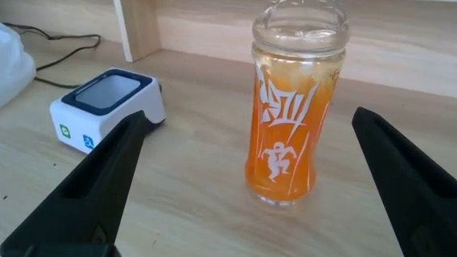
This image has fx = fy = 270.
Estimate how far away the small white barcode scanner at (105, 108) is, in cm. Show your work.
Physical size: about 13.1 cm
Edges: (54, 126), (160, 89)
Size in pixels = sqrt((160 - 54)^2 + (126 - 89)^2) = 112 px
Depth = focal length * physical size / size in pixels = 270 * 13.1 / 112 = 31.6 cm
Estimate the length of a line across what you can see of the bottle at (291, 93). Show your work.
Physical size: about 5.6 cm
Edges: (254, 91), (332, 96)
Size in pixels = sqrt((332 - 254)^2 + (96 - 91)^2) = 78 px
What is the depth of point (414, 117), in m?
0.386
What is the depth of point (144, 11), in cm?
56.3
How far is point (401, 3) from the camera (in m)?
0.382
